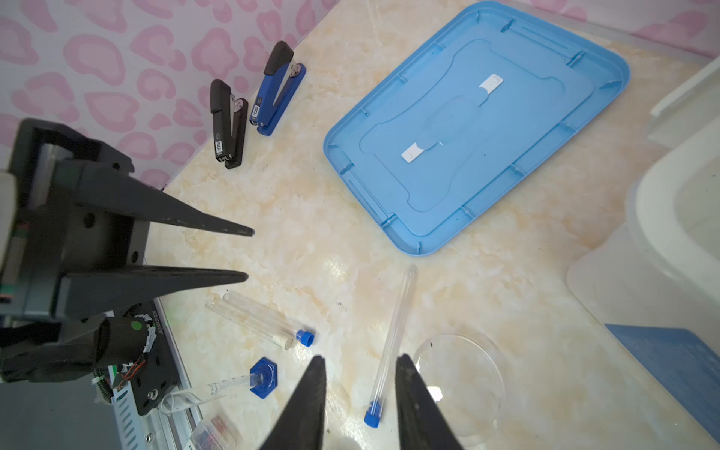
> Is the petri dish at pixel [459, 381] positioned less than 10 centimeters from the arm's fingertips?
Nope
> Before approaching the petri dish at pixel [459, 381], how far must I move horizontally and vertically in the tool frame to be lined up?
10.8 centimeters right, then 16.5 centimeters down
